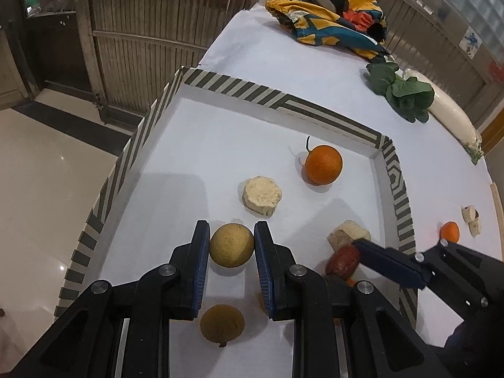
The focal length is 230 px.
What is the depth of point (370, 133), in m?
0.194
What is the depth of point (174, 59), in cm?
72.6
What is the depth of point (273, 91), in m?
0.186
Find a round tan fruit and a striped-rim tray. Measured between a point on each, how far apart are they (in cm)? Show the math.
Round tan fruit: at (231, 245), depth ≈ 11.1 cm
Striped-rim tray: at (270, 97), depth ≈ 19.1 cm
Offset across the image ≈ 11.1 cm
Depth offset = 19.1 − 11.1 = 8.0 cm
Total distance = √(offset across the image² + depth offset²) = √(11.1² + 8.0²) = 13.7 cm
